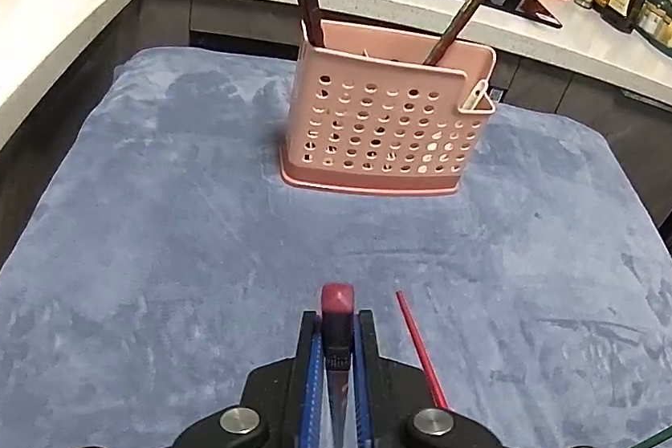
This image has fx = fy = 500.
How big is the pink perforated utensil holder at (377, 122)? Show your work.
Actual size: about 16.0 cm
Edges: (378, 195), (401, 31)
Size in pixels = sqrt((401 - 378)^2 + (195 - 31)^2) = 166 px
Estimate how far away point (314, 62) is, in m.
0.39
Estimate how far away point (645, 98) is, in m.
0.88
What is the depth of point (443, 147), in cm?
46.5
